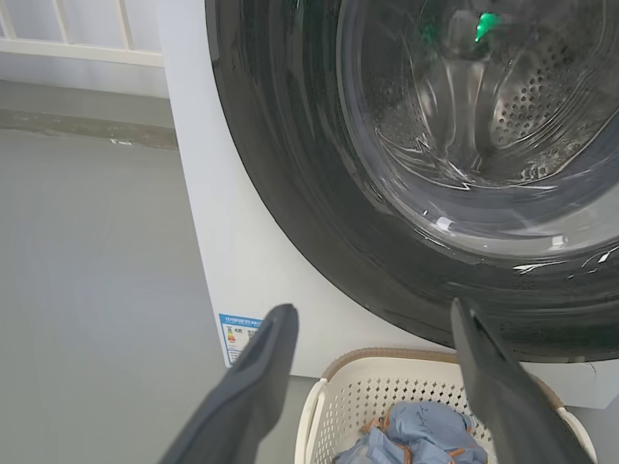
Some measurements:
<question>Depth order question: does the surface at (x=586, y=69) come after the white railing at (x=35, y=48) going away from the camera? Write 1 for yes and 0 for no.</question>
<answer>0</answer>
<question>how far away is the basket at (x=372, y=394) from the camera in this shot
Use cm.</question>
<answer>48.2</answer>
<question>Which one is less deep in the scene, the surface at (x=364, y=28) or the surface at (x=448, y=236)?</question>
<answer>surface at (x=364, y=28)</answer>
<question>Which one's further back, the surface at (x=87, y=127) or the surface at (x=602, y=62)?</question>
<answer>surface at (x=87, y=127)</answer>
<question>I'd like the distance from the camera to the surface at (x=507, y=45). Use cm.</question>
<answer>31.8</answer>
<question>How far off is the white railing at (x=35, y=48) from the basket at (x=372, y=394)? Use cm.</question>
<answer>127.9</answer>
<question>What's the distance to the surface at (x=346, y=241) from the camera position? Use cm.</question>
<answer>38.2</answer>
